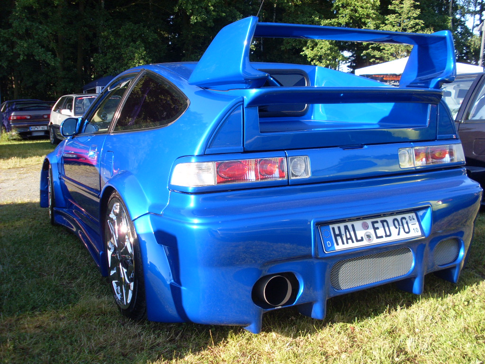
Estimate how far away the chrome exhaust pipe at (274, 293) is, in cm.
209.0
